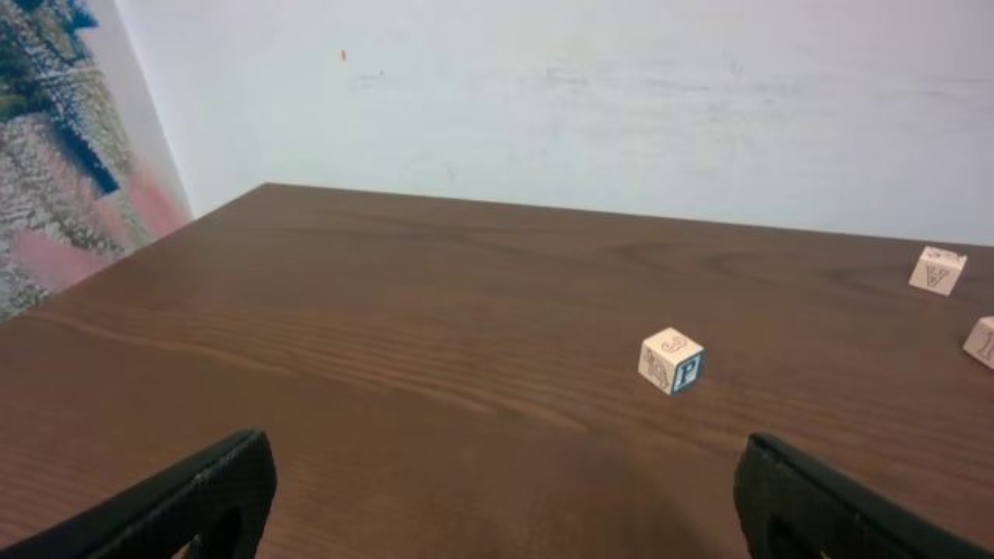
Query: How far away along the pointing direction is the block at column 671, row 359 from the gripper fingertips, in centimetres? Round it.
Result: 21 cm
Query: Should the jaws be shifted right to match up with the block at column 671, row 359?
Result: yes
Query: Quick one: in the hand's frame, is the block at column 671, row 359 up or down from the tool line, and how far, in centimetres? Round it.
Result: down: 12 cm
